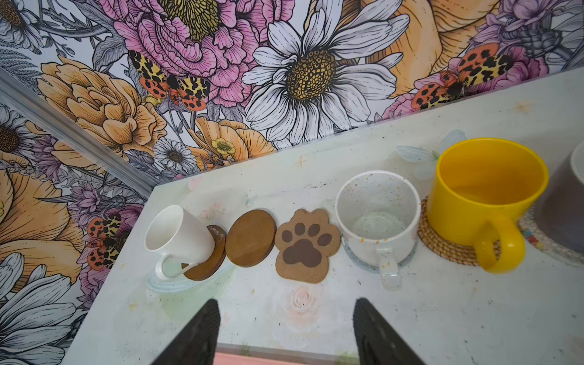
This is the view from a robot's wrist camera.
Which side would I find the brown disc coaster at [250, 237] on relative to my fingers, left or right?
Left
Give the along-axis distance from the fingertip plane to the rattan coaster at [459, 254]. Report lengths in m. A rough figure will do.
0.13 meters
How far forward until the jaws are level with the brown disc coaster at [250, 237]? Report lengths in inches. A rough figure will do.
10 inches
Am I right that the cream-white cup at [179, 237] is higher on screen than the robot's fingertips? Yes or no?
Yes
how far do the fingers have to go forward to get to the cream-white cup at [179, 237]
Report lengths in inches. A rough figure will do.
8 inches
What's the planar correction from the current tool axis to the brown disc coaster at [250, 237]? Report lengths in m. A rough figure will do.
Left 0.06 meters, then down 0.16 meters
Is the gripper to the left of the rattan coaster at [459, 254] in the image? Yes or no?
Yes
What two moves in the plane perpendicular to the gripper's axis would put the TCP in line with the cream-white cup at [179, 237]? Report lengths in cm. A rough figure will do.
Left 17 centimeters, then down 12 centimeters
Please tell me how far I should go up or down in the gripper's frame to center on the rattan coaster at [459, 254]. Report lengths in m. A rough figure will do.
Down 0.09 meters
